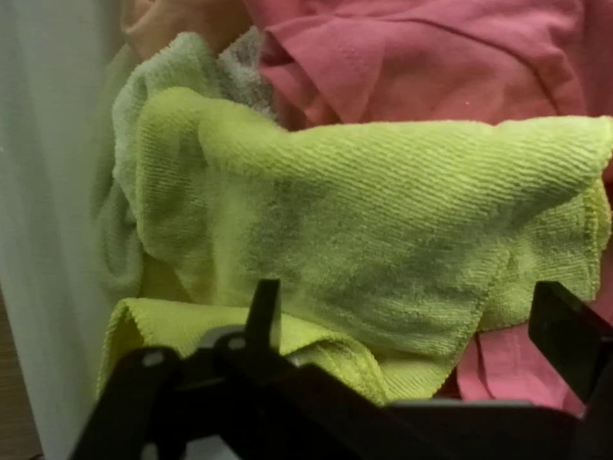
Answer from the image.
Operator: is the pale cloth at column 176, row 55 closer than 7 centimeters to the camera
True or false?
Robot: false
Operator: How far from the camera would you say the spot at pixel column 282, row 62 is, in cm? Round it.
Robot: 16 centimeters
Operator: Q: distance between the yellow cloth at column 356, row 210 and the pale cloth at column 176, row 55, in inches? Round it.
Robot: 4 inches
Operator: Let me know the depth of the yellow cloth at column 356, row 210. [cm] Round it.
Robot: 15 centimeters
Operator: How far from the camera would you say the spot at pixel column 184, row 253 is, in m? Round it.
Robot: 0.21 meters
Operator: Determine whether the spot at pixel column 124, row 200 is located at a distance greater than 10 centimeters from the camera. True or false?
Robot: true
